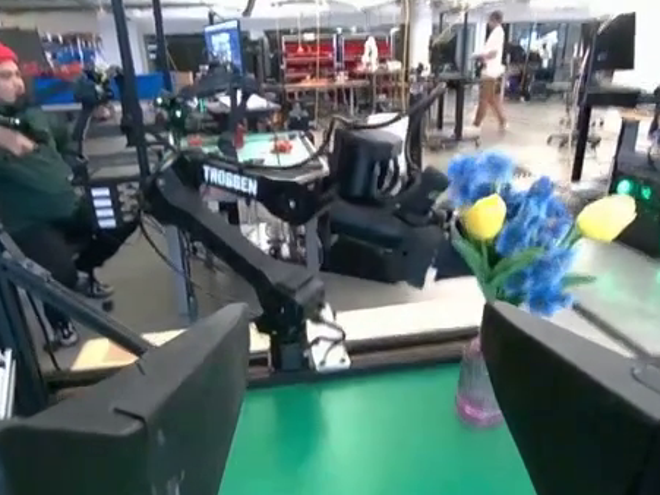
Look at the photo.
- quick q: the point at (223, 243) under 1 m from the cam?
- yes
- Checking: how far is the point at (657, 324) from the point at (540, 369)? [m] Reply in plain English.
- Somewhere around 2.77 m.
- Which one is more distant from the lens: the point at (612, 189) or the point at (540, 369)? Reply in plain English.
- That's the point at (612, 189).
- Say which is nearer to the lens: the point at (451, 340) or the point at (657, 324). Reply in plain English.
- the point at (451, 340)
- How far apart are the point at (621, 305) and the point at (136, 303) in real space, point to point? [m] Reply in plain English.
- Best guess: 2.59 m.
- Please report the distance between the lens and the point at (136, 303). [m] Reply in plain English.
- Its depth is about 2.57 m.
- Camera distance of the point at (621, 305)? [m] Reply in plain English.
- I'd estimate 2.52 m.
